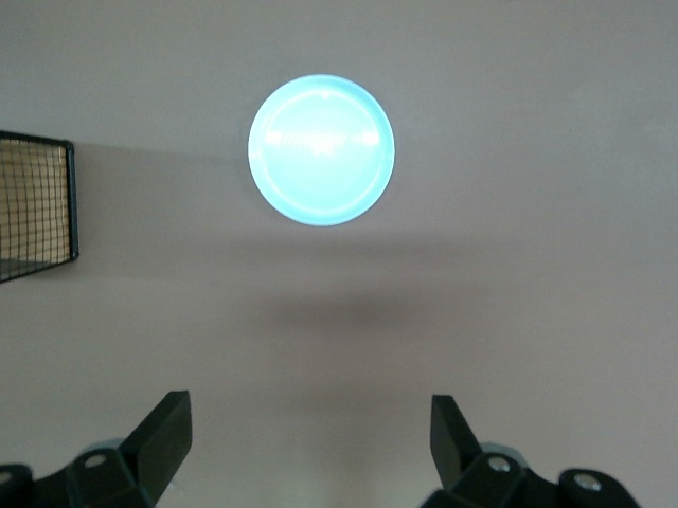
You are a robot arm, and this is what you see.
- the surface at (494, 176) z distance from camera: 21.4 inches
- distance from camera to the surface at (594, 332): 23.1 inches
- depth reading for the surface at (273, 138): 20.6 inches
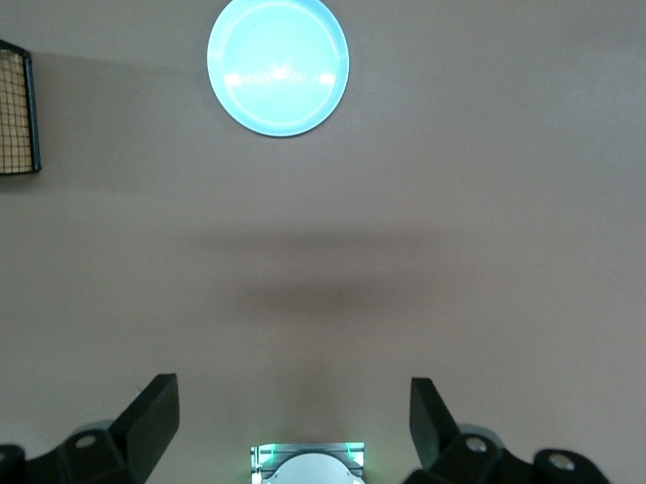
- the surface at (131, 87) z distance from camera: 20.8 inches
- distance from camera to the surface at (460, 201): 23.2 inches
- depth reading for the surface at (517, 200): 23.4 inches
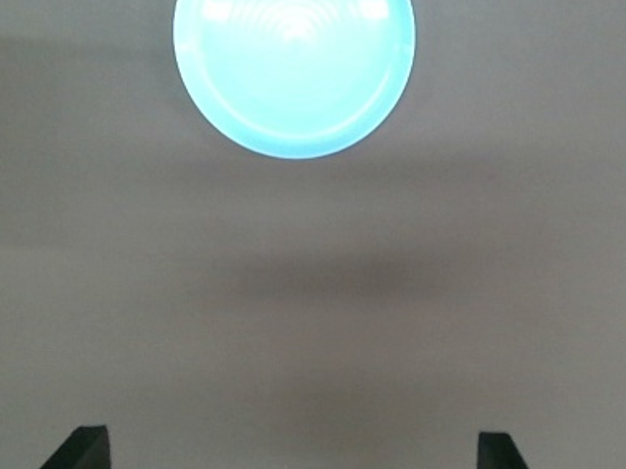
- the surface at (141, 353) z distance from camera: 22.2 inches
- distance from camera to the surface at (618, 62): 19.3 inches
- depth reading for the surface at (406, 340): 21.9 inches
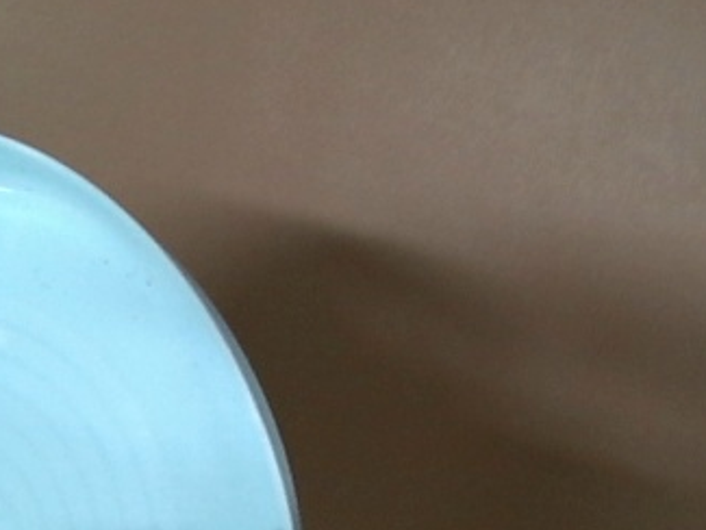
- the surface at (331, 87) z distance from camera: 13.2 inches
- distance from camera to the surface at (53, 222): 7.7 inches
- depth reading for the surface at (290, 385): 13.7 inches
